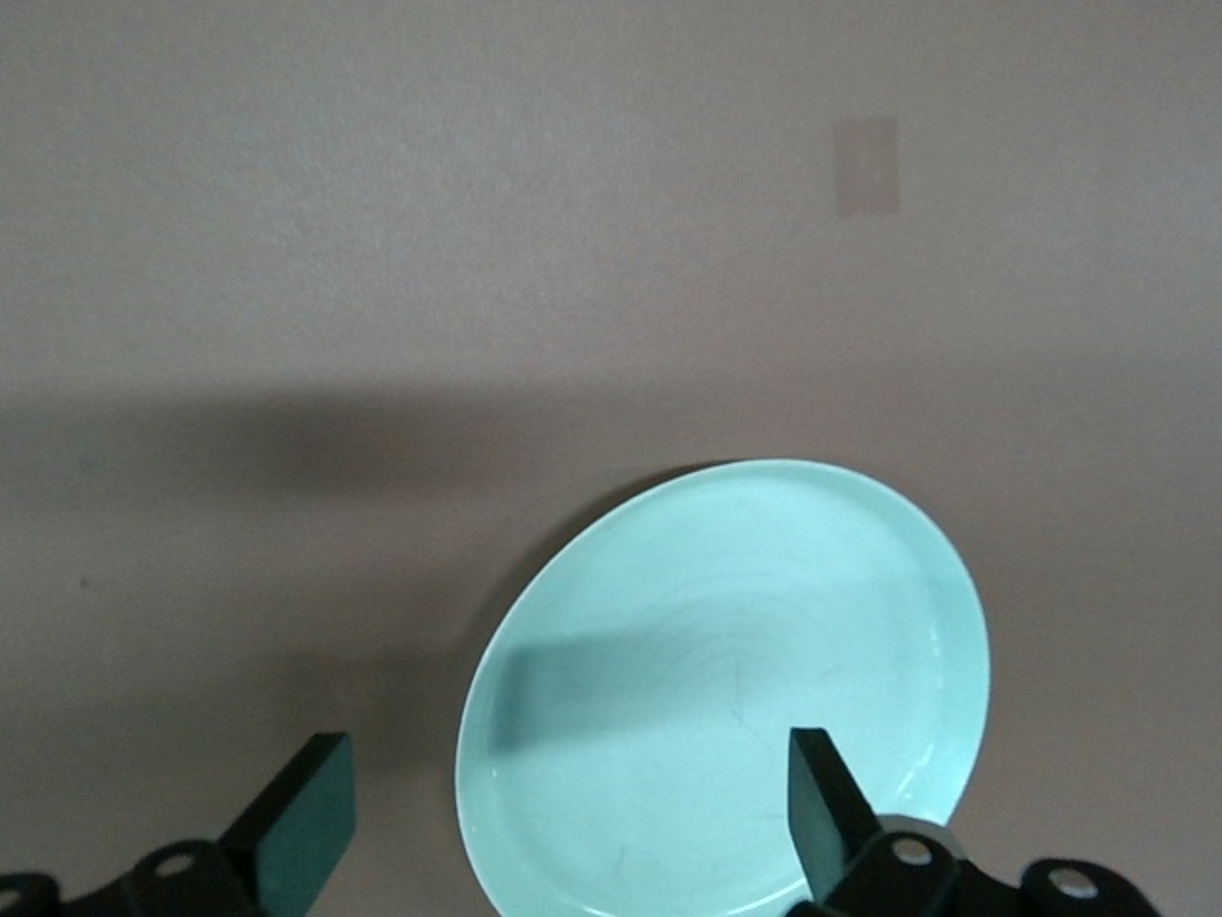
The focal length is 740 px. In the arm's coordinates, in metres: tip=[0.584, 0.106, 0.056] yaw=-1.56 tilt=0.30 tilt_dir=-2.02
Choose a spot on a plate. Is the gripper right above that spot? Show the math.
Plate: pixel (753, 600)
Spot straight below the gripper: (528, 634)
Gap right in the picture ≈ 0.076 m
Gap up in the picture ≈ -0.001 m
Picture right, in the arm's axes = (cos(yaw), sin(yaw)) = (cos(-1.56), sin(-1.56)) = (0.011, -1.000)
Picture up, in the arm's axes = (-sin(yaw), cos(yaw)) = (1.000, 0.011)
Move = gap right × picture right + gap up × picture up = 0.076 × (0.011, -1.000) + (-0.001) × (1.000, 0.011) = (0.000, -0.076) m
Target = tip + move = (0.584, 0.106) + (0.000, -0.076) = (0.584, 0.030) m
Length of the move = √(0.000² + (-0.076)²) = 0.076 m
Lined up (within 0.02 m)? 0.076 ≥ 0.02, so no
